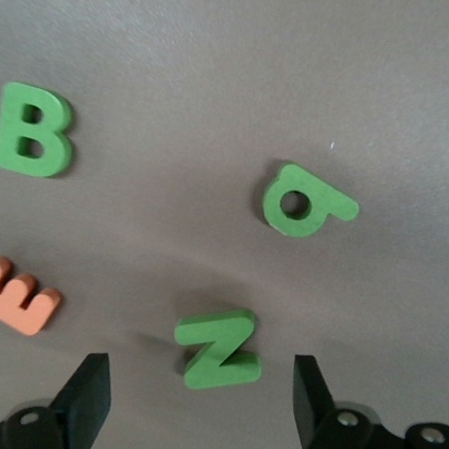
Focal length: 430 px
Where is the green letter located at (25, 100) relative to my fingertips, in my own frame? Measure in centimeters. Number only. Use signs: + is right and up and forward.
-5.9, +10.6, -0.8
